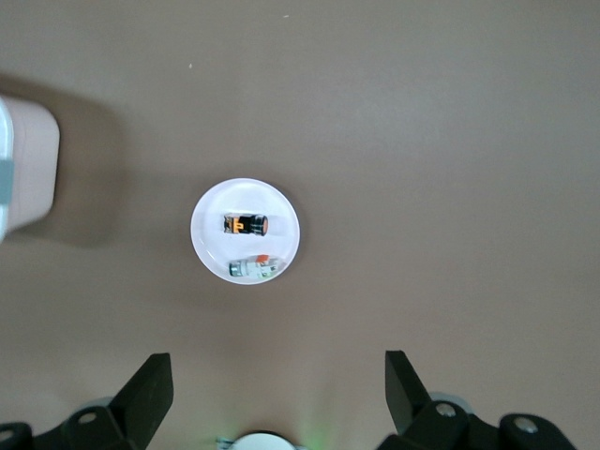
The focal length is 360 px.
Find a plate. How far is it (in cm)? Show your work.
Location: (283, 224)
Opposite edges: (190, 231), (299, 231)
Apparent size = 299 - 190 = 109 px
Real size: about 18.4 cm
Depth = focal length * real size / apparent size = 360 * 18.4 / 109 = 60.8 cm
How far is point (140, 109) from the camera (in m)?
0.590
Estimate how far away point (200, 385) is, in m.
0.705
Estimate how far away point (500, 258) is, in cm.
62.3
